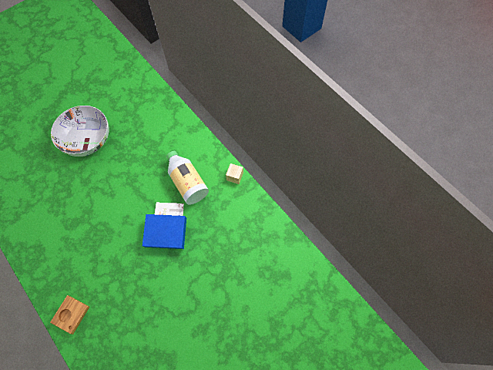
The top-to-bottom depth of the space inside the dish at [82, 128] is 43 mm.
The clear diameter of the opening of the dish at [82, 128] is 147 mm.
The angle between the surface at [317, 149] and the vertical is 0°.
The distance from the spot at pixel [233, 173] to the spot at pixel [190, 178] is 112 mm.
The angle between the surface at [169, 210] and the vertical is 90°.
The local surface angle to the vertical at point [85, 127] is 90°.
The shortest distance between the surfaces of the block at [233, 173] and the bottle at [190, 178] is 58 mm.
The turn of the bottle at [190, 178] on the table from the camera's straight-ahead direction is 31°.
